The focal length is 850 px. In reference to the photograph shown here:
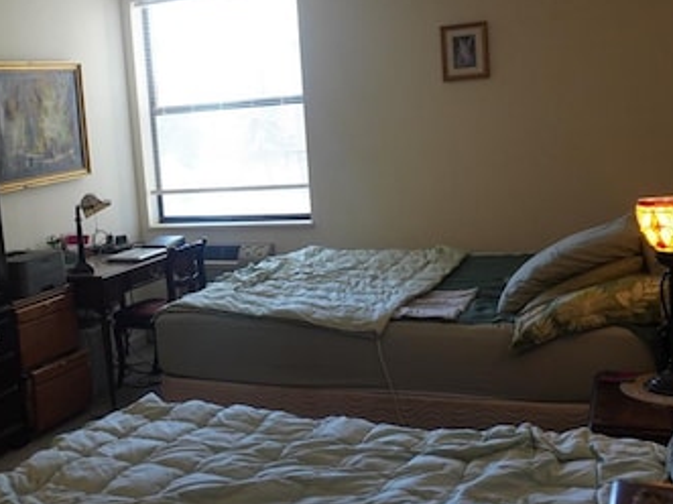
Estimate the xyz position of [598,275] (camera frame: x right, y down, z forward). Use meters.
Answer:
(0.99, 0.09, 3.43)

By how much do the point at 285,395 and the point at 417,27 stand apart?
2.50 meters

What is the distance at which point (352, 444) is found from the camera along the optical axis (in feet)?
7.25

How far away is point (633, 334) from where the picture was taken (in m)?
3.17

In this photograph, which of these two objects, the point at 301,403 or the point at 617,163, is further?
the point at 617,163

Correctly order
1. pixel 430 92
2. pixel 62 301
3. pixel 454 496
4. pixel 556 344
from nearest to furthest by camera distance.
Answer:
pixel 454 496 → pixel 556 344 → pixel 62 301 → pixel 430 92

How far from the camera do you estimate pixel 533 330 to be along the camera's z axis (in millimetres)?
3233

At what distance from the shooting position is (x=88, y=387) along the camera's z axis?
4.39m

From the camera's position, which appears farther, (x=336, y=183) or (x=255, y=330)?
(x=336, y=183)

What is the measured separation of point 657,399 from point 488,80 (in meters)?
2.64

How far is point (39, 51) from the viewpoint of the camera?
15.6ft

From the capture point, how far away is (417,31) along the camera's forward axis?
16.6ft

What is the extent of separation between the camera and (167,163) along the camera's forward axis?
582 cm

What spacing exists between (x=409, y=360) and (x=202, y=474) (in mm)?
1522

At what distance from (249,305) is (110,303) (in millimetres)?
1109

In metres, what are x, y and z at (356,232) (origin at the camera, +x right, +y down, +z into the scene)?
(0.12, -0.12, 5.41)

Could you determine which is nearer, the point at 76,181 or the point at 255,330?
the point at 255,330

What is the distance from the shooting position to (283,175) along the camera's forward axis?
5.57 metres

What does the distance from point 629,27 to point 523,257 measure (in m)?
1.33

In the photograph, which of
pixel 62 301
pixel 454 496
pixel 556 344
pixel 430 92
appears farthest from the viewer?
pixel 430 92

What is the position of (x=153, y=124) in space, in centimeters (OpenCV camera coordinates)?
(-127, -88, 578)

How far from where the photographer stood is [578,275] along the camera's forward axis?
3.46 metres

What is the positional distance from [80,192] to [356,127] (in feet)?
5.79
